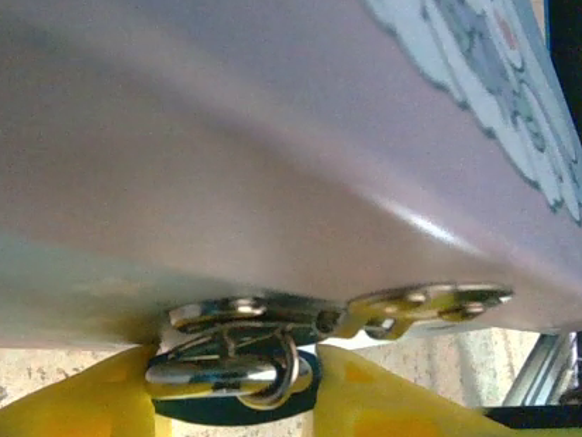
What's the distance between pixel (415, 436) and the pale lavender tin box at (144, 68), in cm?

About 6.0 cm.

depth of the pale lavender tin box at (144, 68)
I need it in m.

About 0.033 m.

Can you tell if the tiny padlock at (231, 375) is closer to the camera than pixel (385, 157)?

No.

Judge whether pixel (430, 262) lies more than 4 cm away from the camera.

Yes.

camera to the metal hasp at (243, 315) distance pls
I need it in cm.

About 7.6 cm.

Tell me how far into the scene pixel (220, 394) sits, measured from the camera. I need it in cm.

About 7.5 cm.

